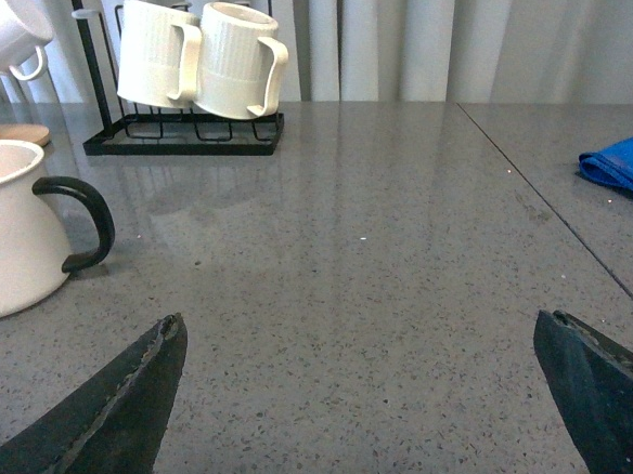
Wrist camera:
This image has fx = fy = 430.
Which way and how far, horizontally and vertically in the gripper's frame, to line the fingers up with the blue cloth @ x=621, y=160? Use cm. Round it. 28 cm to the right / 8 cm down
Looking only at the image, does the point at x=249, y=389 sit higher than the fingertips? no
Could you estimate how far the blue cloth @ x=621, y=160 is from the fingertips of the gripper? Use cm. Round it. about 42 cm
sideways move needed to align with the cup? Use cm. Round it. 18 cm to the left
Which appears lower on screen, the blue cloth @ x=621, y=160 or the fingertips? the fingertips
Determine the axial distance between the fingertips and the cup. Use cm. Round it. about 13 cm
